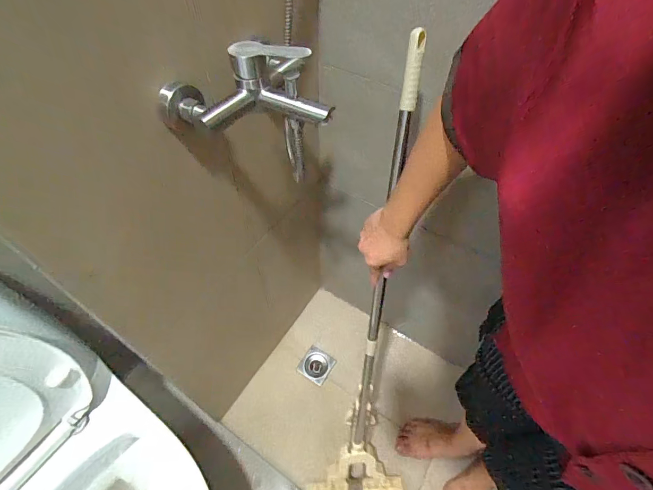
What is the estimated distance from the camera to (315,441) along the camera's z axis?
3.681 feet

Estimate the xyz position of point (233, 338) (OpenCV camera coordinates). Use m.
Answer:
(-0.304, 0.306, 1.144)

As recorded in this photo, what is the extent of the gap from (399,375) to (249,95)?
107.3cm

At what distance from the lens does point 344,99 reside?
0.69 m

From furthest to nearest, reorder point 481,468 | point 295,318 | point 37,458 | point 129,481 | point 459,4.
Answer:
point 295,318
point 481,468
point 129,481
point 37,458
point 459,4

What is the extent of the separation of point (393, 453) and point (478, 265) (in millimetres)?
652

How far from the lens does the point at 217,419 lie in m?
1.11

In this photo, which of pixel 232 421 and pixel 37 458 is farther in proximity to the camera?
pixel 232 421

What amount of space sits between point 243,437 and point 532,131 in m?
1.18

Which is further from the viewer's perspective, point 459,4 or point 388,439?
point 388,439

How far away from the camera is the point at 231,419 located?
3.641ft

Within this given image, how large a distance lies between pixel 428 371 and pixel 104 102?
1.20 meters

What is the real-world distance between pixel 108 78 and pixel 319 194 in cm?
51.8

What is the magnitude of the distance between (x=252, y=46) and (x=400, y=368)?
1.12 metres

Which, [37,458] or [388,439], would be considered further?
[388,439]

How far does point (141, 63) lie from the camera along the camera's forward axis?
0.62m

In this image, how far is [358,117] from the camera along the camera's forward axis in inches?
28.67

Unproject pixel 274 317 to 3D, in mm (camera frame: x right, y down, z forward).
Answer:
(-181, 251, 1205)

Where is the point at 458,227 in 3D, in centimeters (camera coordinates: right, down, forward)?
(31.5, -4.2, 82.9)

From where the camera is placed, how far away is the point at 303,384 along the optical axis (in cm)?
120.4

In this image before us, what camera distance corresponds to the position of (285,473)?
1.05 m

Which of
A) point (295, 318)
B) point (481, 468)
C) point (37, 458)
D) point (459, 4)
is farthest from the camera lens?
point (295, 318)

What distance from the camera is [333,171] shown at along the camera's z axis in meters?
0.87
